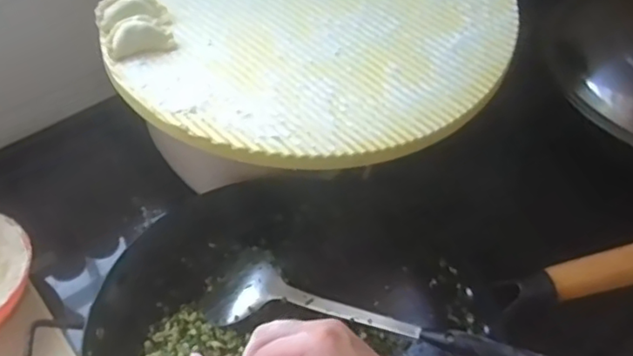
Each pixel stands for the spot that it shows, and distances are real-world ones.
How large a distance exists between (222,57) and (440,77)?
198 millimetres

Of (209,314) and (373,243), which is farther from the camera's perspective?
(373,243)

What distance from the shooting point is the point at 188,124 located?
1.683 ft

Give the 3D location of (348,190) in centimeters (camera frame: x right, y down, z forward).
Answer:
(3.0, 1.3, 64.3)

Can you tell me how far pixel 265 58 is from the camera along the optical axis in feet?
1.89

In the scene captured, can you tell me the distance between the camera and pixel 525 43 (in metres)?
0.73

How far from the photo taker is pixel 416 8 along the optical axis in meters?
0.62

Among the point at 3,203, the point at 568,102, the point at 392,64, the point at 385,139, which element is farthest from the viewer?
the point at 3,203

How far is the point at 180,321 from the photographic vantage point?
57.0 cm

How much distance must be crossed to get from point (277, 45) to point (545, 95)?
32.3 centimetres

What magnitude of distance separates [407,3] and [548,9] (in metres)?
0.28

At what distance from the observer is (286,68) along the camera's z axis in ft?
1.86

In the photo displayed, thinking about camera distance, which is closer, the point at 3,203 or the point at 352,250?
the point at 352,250

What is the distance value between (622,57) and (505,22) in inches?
7.87

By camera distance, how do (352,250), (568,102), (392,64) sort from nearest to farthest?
(392,64), (352,250), (568,102)

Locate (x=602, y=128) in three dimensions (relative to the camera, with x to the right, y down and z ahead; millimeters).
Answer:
(298, -52, 696)

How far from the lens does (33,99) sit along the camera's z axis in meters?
0.77

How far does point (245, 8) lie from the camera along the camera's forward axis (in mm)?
625

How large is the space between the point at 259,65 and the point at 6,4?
34.2 cm

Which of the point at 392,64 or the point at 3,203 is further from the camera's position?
the point at 3,203

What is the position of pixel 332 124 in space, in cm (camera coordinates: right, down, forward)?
(1.1, -4.5, 52.3)

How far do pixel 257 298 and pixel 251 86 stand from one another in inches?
7.59

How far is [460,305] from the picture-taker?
57.5 centimetres
